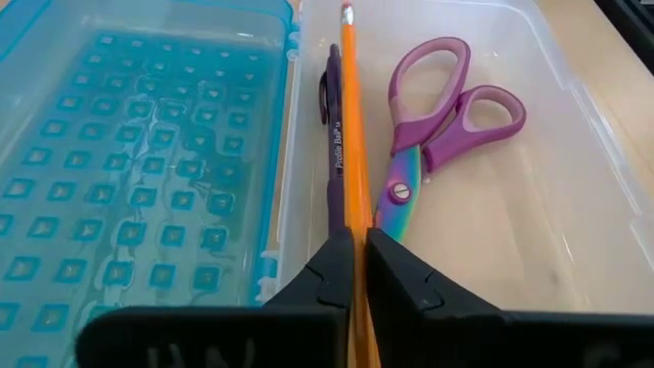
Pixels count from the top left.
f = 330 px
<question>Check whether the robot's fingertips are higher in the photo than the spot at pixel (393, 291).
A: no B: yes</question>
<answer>B</answer>
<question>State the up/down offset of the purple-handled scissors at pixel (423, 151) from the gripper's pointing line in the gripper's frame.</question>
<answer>up by 14 mm</answer>
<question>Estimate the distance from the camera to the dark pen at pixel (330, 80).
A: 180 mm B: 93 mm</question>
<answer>A</answer>
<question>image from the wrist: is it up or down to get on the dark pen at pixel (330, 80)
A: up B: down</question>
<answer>A</answer>
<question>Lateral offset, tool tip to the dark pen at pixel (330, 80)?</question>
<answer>left by 10 mm</answer>
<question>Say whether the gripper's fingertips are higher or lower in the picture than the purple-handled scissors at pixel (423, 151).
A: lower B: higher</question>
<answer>A</answer>
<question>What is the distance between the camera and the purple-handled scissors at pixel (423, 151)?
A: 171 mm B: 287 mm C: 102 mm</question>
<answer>A</answer>
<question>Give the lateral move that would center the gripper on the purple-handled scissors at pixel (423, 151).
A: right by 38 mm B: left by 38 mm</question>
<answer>A</answer>
